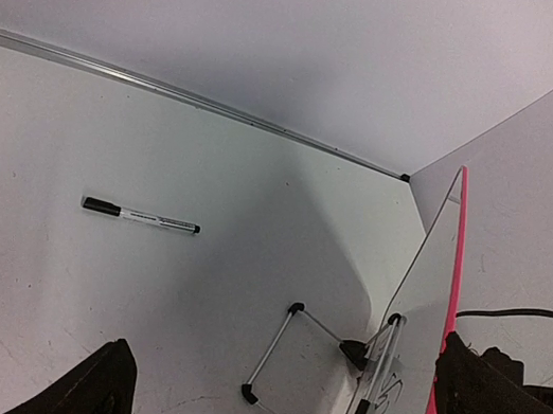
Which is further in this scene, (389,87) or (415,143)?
(415,143)

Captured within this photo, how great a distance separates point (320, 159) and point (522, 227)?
1.673 feet

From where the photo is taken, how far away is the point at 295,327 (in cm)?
47.1

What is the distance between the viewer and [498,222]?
0.757m

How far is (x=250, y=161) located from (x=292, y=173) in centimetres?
9.1

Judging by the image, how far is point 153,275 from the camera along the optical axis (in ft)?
1.228

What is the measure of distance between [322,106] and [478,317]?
619 mm

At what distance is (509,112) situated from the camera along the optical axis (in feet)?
2.411

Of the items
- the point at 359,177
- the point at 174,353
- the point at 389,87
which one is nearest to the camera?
the point at 174,353

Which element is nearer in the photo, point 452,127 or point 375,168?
point 452,127

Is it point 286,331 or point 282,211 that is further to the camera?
point 282,211

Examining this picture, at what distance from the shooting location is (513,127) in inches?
29.46

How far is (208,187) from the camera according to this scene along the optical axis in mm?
478

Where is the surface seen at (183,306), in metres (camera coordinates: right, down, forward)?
(-0.103, 0.111, 0.383)

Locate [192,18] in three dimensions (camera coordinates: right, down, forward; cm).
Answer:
(-11.3, -24.6, 42.1)

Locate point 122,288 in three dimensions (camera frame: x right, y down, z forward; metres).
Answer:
(-0.159, 0.086, 0.345)

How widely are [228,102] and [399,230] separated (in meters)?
0.470

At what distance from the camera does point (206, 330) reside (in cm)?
38.7

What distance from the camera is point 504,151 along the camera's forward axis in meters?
0.763

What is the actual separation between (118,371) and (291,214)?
0.484 m

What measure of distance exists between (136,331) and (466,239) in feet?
2.562

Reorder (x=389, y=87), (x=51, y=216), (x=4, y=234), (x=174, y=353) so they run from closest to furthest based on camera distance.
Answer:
(x=4, y=234), (x=51, y=216), (x=174, y=353), (x=389, y=87)

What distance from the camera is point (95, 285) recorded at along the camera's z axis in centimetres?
32.7
